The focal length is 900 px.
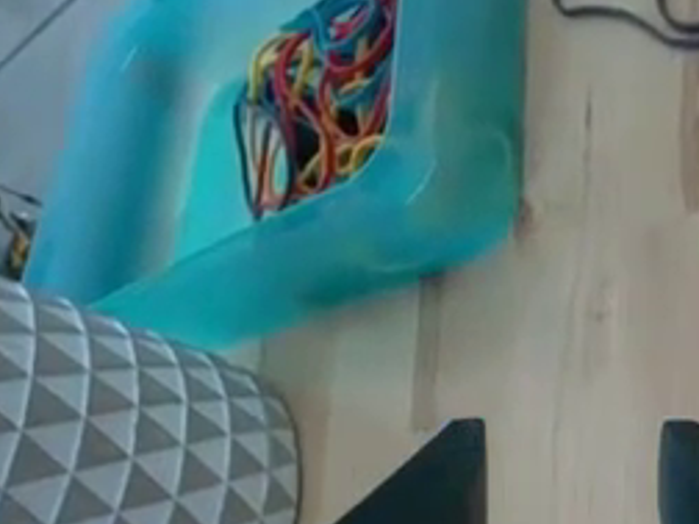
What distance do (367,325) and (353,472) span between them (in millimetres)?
56

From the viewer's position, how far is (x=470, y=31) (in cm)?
30.4

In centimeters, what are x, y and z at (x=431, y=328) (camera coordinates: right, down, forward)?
(2.9, 2.3, 31.5)

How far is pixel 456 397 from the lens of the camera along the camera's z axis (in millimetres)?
292

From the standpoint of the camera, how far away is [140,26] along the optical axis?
19.42 inches

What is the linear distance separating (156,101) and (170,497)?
283 mm

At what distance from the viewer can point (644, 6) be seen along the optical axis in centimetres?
29.2

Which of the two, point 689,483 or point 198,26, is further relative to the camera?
point 198,26

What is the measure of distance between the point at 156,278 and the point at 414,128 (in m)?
0.121

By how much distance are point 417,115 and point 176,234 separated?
25.7 centimetres

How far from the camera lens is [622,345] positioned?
0.812 ft

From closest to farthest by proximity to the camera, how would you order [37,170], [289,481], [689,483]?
[689,483]
[289,481]
[37,170]

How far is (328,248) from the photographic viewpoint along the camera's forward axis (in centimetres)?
30.2

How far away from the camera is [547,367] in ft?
0.876

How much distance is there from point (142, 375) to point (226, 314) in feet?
0.196

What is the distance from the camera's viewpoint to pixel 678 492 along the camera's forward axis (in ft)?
0.293

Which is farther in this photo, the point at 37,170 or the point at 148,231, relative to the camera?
the point at 37,170

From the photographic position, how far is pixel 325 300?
1.148 ft

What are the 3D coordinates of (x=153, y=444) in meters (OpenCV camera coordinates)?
(-0.061, 0.059, 0.299)

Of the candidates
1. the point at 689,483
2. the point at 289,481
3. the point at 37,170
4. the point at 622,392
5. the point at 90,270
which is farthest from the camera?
the point at 37,170

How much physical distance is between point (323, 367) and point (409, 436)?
0.204 feet

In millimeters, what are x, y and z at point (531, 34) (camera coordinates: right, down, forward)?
(68, -85, 334)
